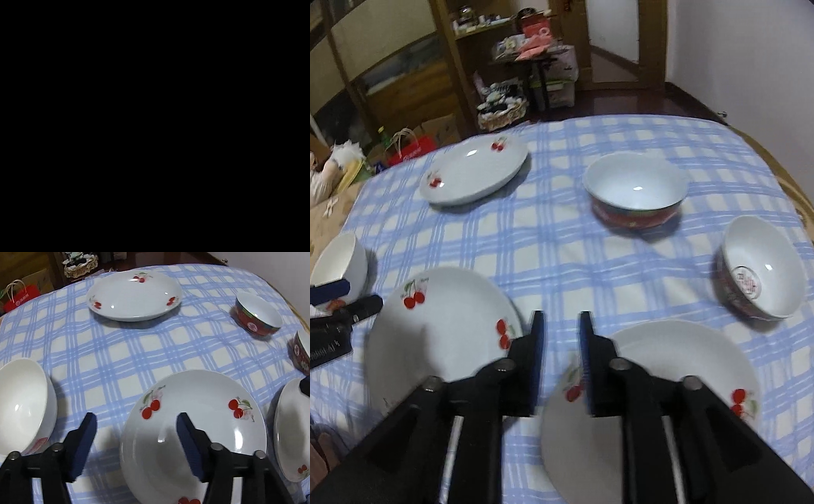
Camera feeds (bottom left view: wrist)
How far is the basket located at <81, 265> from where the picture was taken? ~81.9 centimeters.
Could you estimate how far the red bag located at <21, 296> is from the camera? ~55.0 centimeters.
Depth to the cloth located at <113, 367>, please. ~22.0 centimeters.
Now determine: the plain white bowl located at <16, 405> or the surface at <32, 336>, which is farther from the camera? The surface at <32, 336>.
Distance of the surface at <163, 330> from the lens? ~25.1 centimeters.
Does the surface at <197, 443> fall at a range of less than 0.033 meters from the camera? No.
